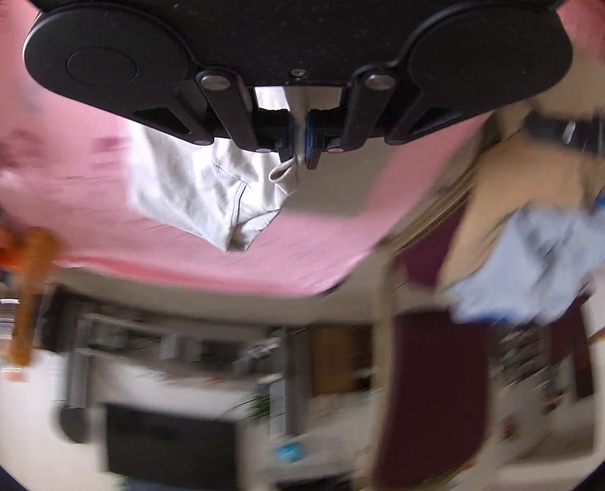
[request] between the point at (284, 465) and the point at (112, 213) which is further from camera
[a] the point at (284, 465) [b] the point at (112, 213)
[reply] [a] the point at (284, 465)
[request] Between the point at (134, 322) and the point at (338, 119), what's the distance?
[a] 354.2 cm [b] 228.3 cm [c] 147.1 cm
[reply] [b] 228.3 cm
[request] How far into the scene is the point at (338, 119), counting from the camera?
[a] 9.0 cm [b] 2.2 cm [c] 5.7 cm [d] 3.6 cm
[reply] [a] 9.0 cm
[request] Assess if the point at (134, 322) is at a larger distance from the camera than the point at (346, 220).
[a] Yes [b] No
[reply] [a] Yes
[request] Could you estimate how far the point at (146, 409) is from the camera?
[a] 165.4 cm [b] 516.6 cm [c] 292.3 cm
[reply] [a] 165.4 cm
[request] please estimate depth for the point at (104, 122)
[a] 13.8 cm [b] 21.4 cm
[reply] [b] 21.4 cm
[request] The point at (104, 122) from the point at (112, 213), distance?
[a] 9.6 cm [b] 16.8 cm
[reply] [b] 16.8 cm
